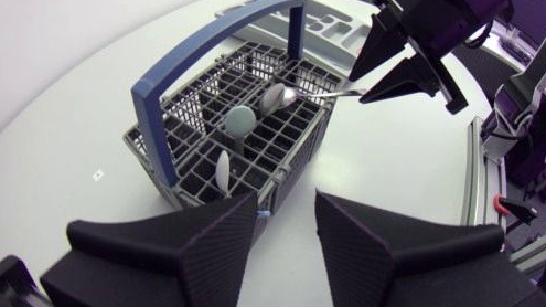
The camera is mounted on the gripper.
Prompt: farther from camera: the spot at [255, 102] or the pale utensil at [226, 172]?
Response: The spot at [255, 102].

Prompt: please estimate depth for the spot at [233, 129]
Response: 19.1 cm.

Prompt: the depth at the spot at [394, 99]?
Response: 46.0 cm.

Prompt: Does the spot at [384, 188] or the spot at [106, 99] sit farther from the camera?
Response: The spot at [106, 99].

